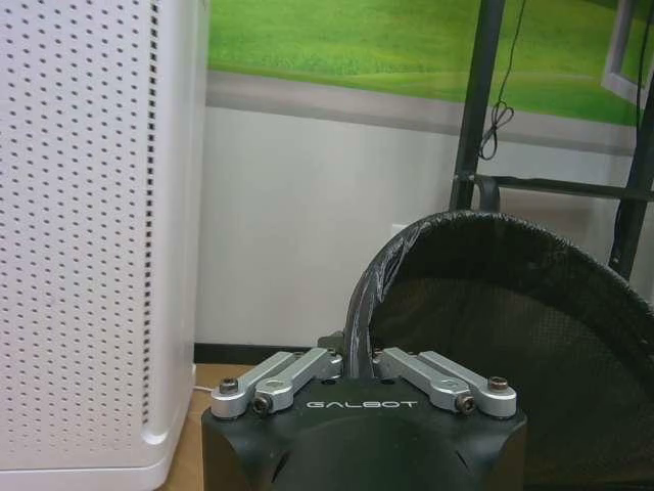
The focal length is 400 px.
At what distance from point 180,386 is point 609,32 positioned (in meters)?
1.404

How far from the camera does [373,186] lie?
110.3 cm

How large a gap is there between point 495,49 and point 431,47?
0.178 m

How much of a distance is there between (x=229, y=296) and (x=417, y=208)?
1.899 ft

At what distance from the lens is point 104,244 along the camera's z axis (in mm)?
529

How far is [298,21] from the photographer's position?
99.3cm

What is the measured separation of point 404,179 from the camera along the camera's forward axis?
3.644 ft

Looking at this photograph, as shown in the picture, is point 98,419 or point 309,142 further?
point 309,142

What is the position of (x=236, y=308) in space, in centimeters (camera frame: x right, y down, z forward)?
(-25.6, 15.7, 112.0)

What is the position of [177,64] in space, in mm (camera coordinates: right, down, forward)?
(-196, -242, 516)

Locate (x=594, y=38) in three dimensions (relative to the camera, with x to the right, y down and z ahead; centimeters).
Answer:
(73.7, -59.3, 110.6)

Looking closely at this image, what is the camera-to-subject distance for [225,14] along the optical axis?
3.173ft

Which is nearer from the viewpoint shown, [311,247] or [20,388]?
[20,388]

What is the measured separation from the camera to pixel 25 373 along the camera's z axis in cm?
54.7

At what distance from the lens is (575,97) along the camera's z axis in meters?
1.133

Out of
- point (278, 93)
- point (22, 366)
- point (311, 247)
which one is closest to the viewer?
point (22, 366)

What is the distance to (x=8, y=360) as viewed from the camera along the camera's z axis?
540 millimetres

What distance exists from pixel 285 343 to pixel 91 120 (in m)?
0.806

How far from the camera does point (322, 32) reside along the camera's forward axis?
3.299 ft

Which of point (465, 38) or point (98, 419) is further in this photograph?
point (465, 38)

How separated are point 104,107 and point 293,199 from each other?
2.018ft

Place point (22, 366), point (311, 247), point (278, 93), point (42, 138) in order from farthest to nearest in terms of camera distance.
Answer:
point (311, 247) > point (278, 93) > point (22, 366) > point (42, 138)

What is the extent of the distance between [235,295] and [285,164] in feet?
1.255
